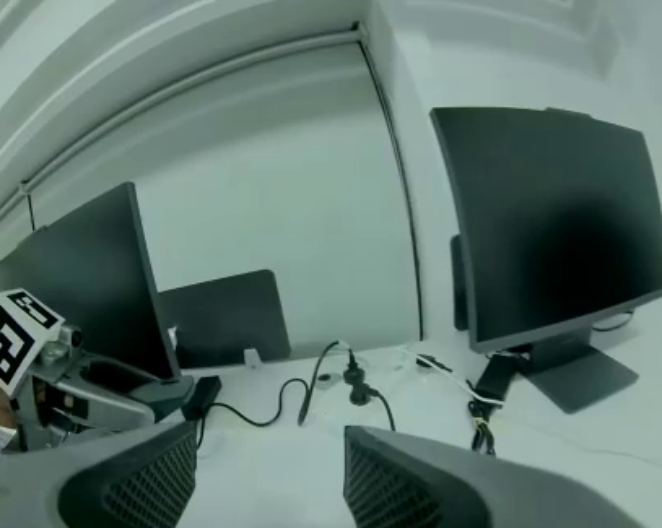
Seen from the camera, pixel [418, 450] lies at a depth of 66 mm.
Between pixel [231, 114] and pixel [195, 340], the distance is 783 mm.
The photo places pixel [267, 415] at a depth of 382 mm.
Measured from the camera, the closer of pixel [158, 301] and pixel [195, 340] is pixel [158, 301].
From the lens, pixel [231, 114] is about 787 mm away.
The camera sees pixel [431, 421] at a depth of 335 mm.
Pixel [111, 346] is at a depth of 259 mm.
